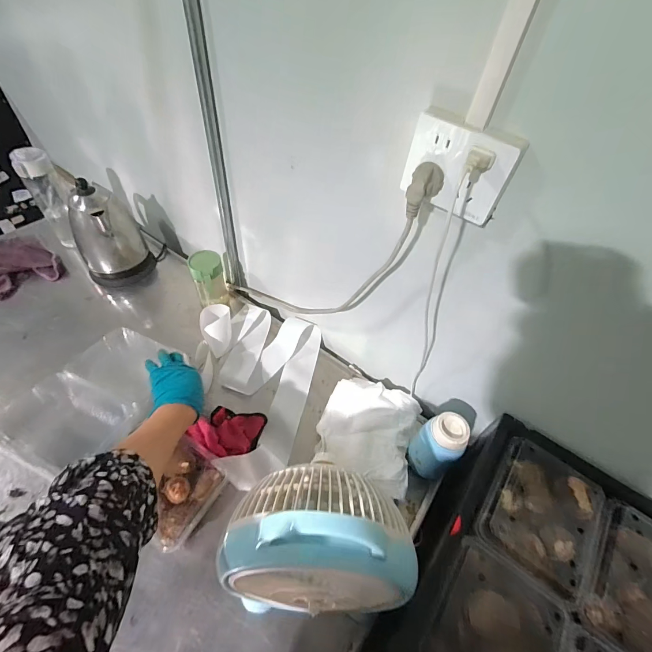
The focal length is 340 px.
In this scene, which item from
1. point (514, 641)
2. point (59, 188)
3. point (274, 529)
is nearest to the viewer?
point (274, 529)

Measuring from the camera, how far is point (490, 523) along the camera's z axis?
43.0 centimetres

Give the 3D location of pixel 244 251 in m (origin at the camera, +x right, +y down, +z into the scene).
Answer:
(-0.183, -0.167, 0.767)

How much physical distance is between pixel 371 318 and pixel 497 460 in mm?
313

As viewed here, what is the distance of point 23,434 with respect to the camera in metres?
0.562

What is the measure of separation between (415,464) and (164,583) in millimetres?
410

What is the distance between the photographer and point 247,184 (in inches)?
24.90

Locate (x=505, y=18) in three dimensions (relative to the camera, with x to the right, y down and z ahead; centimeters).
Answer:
(14.5, -24.9, 27.7)

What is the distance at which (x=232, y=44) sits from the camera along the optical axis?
478mm

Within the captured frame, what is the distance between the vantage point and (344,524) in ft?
1.052

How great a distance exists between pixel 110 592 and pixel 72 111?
118.6 centimetres

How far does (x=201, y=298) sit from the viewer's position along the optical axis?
79.2 cm

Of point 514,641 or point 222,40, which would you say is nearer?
point 514,641

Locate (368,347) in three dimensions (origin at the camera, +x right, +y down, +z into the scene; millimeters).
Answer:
(90, 46, 712)

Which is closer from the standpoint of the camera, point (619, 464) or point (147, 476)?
point (147, 476)

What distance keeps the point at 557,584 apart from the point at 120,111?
1121mm

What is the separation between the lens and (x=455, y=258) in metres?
0.444

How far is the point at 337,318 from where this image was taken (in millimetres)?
723

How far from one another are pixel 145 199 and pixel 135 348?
0.472 m

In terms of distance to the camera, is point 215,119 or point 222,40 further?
point 215,119

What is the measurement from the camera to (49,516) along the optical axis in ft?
0.952

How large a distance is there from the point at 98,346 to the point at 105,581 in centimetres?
47.7

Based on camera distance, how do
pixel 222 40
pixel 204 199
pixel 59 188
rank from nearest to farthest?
pixel 222 40
pixel 204 199
pixel 59 188
